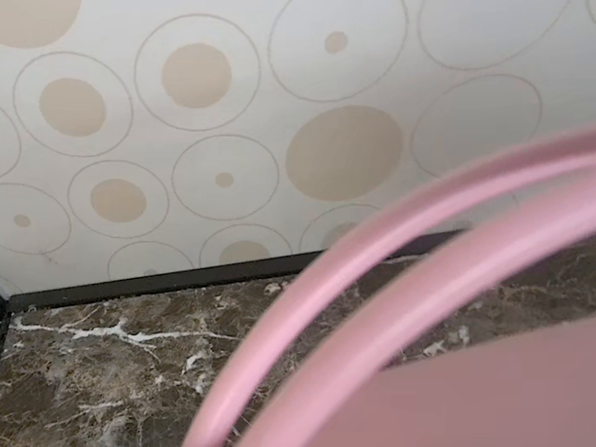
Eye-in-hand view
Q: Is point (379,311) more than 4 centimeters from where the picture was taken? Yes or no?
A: yes
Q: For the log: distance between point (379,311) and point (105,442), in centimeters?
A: 49.4 centimeters
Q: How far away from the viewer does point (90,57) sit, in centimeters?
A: 43.0 centimeters
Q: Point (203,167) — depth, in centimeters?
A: 53.0 centimeters
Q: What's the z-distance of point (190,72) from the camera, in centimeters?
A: 45.6 centimeters
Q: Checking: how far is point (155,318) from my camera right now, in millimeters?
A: 564 millimeters
